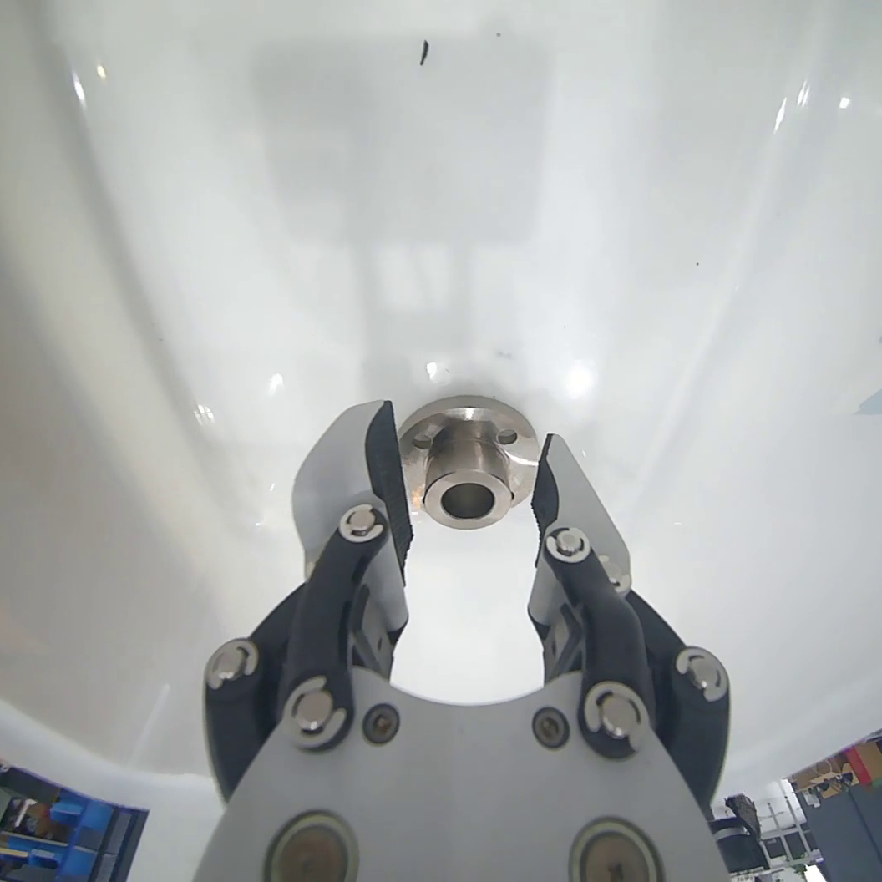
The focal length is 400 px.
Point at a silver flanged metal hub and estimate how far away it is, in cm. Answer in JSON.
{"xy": [466, 467], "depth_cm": 12.8}
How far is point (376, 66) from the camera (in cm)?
8.3
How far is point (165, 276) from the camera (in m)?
0.11
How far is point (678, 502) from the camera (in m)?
0.18
